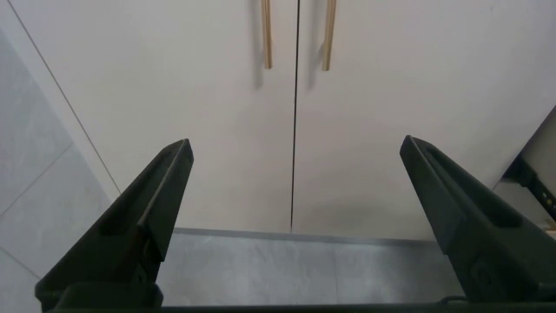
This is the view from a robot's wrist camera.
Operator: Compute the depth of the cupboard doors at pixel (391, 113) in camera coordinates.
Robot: 45.3 cm.
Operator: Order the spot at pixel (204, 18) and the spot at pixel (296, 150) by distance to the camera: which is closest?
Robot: The spot at pixel (204, 18).
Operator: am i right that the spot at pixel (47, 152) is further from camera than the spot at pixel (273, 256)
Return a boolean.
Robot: False
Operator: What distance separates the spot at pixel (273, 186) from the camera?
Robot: 59.1 cm.
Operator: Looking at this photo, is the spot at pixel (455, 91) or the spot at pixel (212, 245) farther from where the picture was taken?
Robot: The spot at pixel (212, 245).
